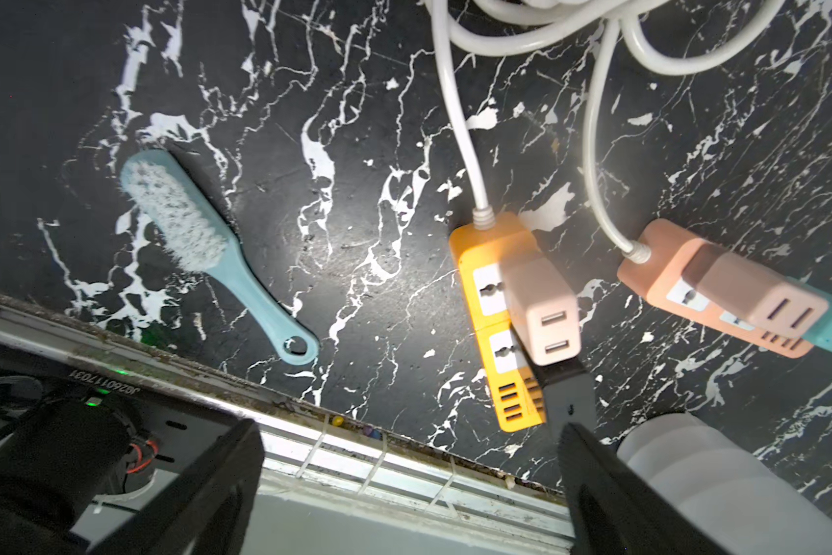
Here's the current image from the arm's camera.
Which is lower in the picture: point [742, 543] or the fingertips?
Point [742, 543]

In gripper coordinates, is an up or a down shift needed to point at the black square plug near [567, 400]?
Down

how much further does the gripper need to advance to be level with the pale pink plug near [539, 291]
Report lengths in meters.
About 0.076 meters

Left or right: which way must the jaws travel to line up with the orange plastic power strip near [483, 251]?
Right

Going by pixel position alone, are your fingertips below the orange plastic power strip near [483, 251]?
Yes

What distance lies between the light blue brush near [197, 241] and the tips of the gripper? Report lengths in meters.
About 0.173 meters

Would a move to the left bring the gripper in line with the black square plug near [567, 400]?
No

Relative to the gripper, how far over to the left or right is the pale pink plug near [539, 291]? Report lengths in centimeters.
6.2 centimeters to the right

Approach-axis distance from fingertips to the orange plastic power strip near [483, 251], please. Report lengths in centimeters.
About 11.3 centimeters

